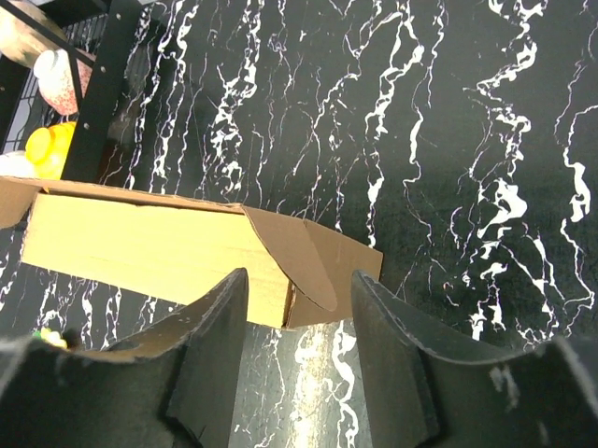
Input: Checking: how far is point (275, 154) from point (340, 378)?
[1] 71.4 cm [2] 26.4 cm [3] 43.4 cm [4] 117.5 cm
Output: 2
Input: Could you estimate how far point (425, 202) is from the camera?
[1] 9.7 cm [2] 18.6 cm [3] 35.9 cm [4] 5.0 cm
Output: 3
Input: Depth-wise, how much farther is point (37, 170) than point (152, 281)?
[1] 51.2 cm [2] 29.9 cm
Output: 2
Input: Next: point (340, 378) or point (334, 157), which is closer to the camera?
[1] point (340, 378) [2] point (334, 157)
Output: 1
